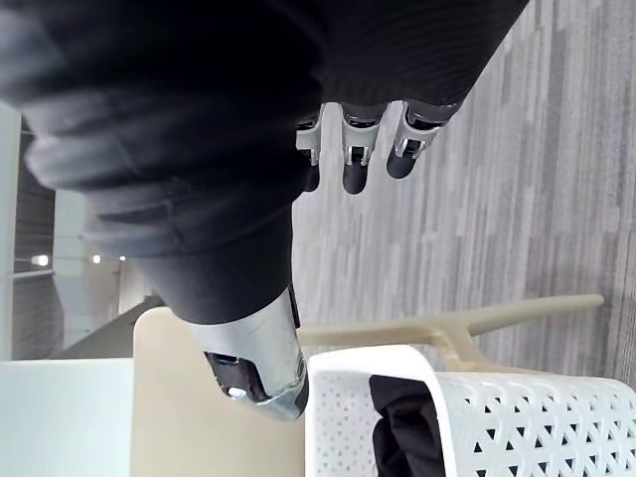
camera-to-point at <404, 263> distance: 112 centimeters
distance from camera to the point at <442, 300>: 91 centimeters
viewer distance to the point at <270, 207>: 6 centimeters
